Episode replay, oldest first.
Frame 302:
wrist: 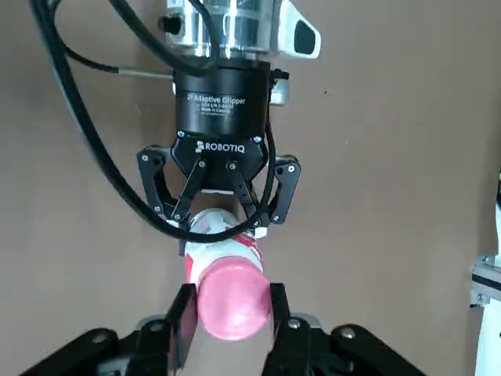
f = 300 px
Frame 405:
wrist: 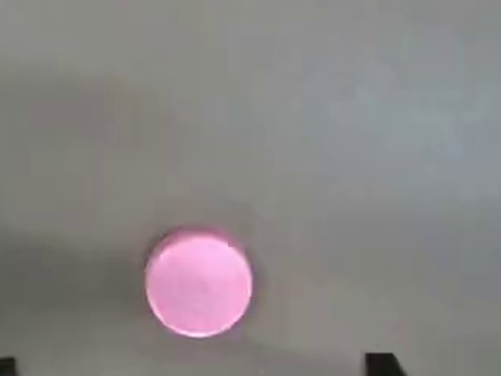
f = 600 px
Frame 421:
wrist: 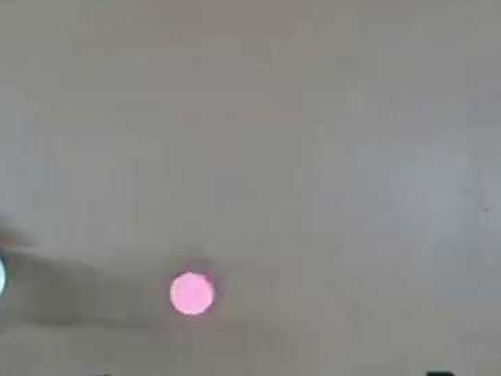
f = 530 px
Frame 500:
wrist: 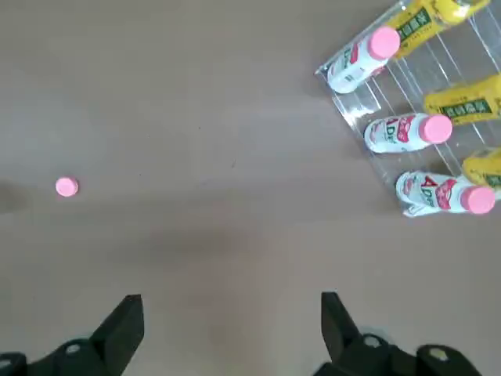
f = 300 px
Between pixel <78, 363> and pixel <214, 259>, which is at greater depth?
It's pixel <214, 259>.
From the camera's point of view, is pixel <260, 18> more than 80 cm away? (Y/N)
N.
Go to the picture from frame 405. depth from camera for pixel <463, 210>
Roughly 24.6 cm from the viewpoint.
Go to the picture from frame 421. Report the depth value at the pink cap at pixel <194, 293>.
It's roughly 51.0 cm from the lens.
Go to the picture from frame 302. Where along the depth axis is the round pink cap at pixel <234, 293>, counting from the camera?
Close to 16.0 cm.
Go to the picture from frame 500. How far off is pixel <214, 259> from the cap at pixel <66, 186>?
Approximately 34.0 cm.
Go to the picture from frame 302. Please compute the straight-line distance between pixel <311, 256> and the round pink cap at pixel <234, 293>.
The distance is about 24.3 cm.
